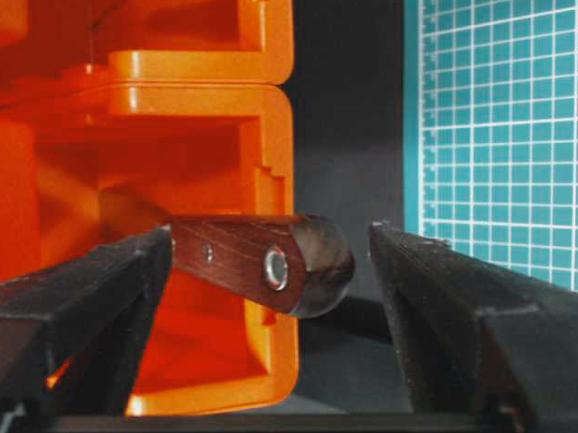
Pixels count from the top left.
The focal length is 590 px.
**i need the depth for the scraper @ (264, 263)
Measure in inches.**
Depth: 6.2 in.

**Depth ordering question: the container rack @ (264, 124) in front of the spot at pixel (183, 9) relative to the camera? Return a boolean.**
true

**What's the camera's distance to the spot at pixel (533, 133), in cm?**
The spot at pixel (533, 133) sits about 28.3 cm away.

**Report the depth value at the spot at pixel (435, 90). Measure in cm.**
Close to 31.7 cm.

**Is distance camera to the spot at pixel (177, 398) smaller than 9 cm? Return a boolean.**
false

